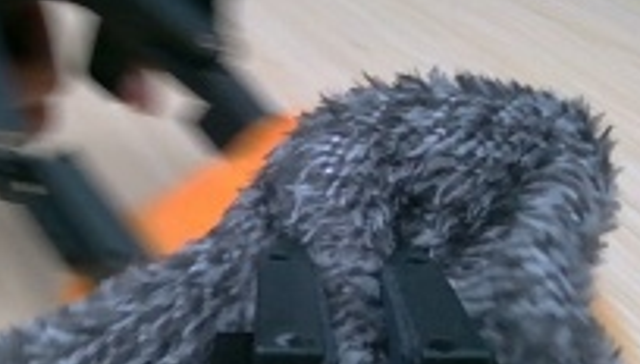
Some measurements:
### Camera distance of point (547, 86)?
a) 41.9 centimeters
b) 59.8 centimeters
a

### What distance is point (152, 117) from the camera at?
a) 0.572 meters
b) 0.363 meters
b

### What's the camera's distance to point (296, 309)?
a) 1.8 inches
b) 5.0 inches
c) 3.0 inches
c

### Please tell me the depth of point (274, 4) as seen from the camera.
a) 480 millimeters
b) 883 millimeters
a

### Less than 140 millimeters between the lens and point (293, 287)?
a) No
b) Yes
b

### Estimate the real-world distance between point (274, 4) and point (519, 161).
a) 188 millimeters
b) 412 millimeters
b

